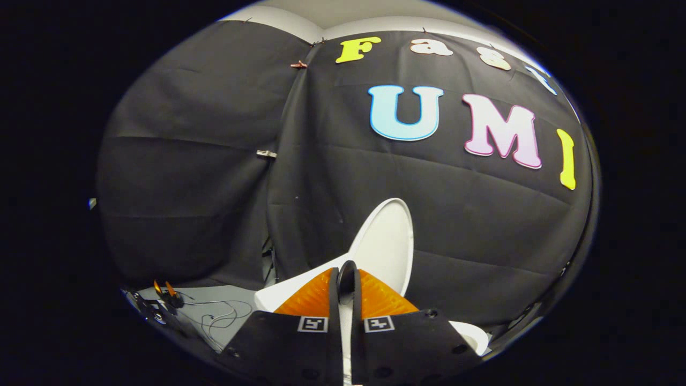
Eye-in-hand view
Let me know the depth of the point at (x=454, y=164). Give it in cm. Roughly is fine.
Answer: 58
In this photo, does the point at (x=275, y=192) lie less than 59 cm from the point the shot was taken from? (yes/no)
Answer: No
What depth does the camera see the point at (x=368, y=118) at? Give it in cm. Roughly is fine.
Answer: 74
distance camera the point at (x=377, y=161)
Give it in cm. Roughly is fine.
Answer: 74
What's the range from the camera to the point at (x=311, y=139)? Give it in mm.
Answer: 918
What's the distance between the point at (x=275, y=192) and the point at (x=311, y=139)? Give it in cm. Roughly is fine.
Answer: 41
